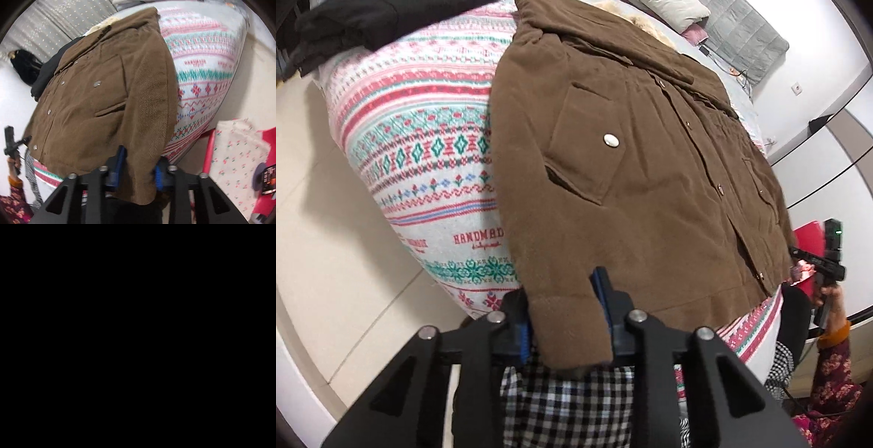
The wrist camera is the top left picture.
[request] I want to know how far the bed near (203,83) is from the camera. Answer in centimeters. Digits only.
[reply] 12.2
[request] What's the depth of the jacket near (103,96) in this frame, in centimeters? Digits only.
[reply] 15.3
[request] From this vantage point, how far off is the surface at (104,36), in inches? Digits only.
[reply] 11.3
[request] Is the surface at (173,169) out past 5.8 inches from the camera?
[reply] No
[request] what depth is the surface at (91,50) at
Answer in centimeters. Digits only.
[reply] 29.7
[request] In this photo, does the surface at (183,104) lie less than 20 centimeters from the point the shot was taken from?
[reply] Yes
